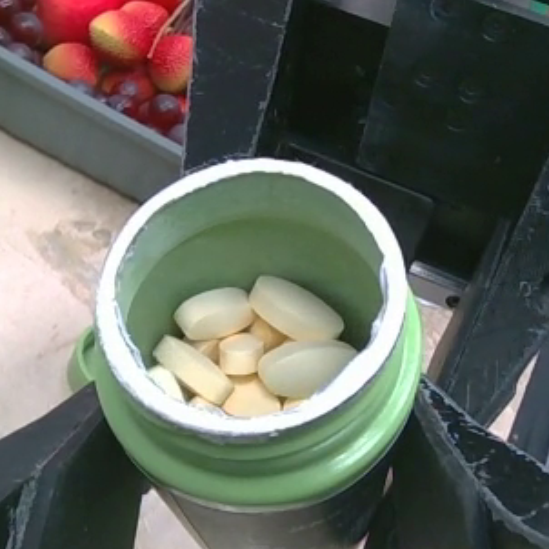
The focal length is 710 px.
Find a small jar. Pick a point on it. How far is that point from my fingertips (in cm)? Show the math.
Where the fingertips would meet: pixel (270, 392), depth ≈ 14.8 cm
Small jar: pixel (275, 491), depth ≈ 9.5 cm
Ahead = object depth - fingertip depth = 9.5 - 14.8 = -5.3 cm
Right of the fingertips ≈ 0.4 cm
Down from the fingertips ≈ 0.5 cm
Straight-line distance = √(ahead² + right² + down²) = √((-5.3)² + 0.4² + 0.5²) = 5.3 cm
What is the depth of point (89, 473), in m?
0.103
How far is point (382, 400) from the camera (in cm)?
9.5
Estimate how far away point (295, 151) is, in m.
0.172
